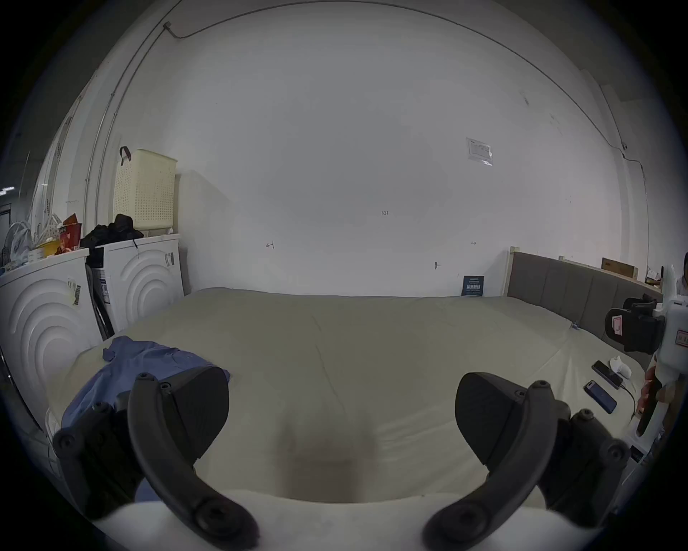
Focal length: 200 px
Question: If I'm looking through this camera, how far away is point (478,316)? Reply in plain English.
Answer: It's 31.4 inches away.

Question: If I'm looking through this camera, how far away is point (359,334)? Reply in plain English.
Answer: It's 26.5 inches away.

Question: If I'm looking through this camera, how far away is point (221,172)? Reply in plain English.
Answer: It's 39.2 inches away.

Question: If I'm looking through this camera, how far away is point (367,291)? Reply in plain English.
Answer: It's 46.0 inches away.

Question: If I'm looking through this camera, how far away is point (507,272)? Reply in plain English.
Answer: It's 44.2 inches away.

